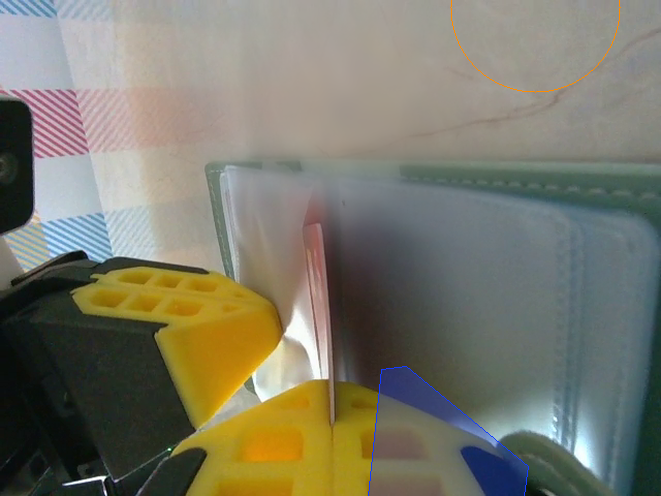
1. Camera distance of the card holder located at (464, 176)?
7.8 cm or so.
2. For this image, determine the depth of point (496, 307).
7.2 cm, roughly.
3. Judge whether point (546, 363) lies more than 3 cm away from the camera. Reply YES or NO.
YES
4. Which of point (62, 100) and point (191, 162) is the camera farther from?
Farther: point (62, 100)
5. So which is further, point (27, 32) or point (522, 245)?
Point (27, 32) is deeper.
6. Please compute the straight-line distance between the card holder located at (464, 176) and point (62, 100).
About 63.8 cm, straight-line.
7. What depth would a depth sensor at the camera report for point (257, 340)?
Looks like 13.4 cm.
